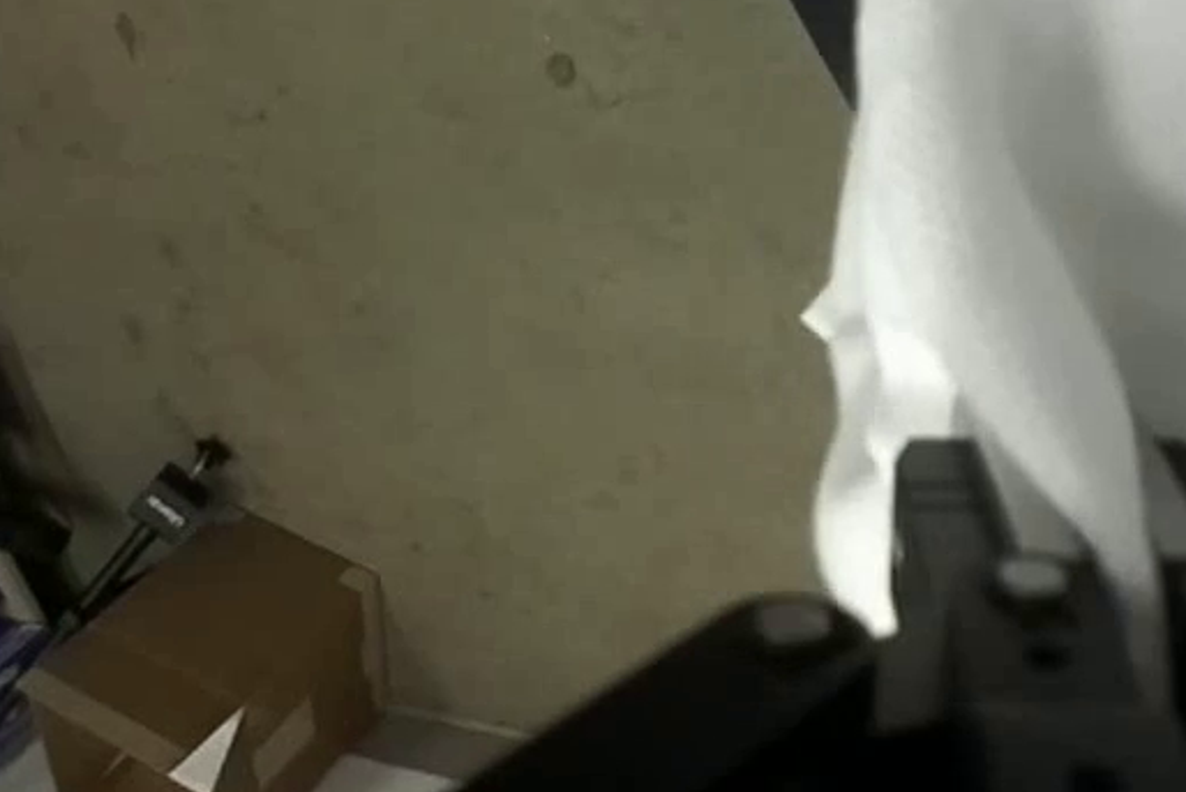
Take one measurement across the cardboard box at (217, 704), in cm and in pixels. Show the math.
Actual size ≈ 34.9 cm
Edges: (97, 617), (321, 779)
Apparent size = sqrt((321 - 97)^2 + (779 - 617)^2) = 276 px
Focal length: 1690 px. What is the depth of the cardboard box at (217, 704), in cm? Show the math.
Depth = focal length * actual size / apparent size = 1690 * 34.9 / 276 = 213.7 cm
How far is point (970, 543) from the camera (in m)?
0.145
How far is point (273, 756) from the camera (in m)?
2.104
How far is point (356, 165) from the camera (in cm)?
180.8
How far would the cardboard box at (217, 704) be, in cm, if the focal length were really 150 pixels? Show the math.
Depth = focal length * actual size / apparent size = 150 * 34.9 / 276 = 19.0 cm
